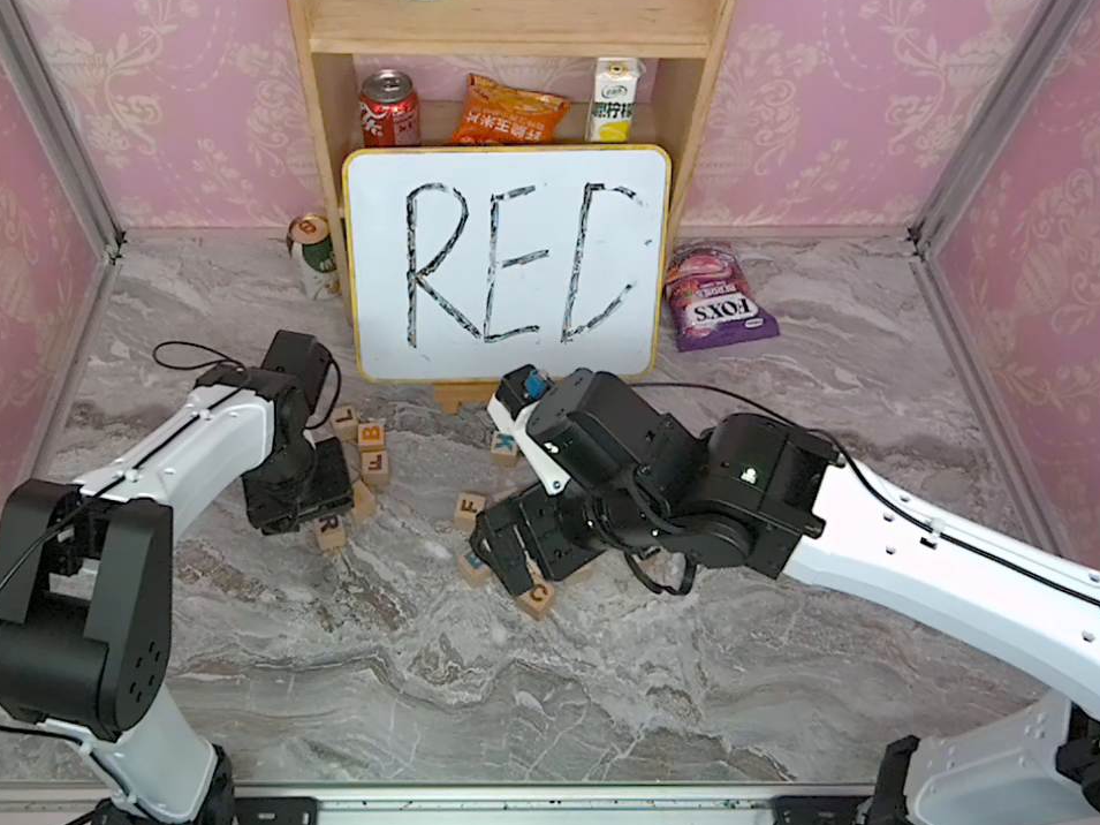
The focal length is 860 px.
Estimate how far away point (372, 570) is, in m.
0.919
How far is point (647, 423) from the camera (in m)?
0.526
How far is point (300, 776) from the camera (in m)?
0.796
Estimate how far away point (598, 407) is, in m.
0.510
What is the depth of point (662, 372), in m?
1.078
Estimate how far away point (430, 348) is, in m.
0.986
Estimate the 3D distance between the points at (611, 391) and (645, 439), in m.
0.036
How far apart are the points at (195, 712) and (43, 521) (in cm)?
44.5
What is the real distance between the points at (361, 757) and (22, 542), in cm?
45.9
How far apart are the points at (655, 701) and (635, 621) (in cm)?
7.8
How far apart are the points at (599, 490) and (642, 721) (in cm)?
40.8
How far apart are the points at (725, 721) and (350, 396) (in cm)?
54.2
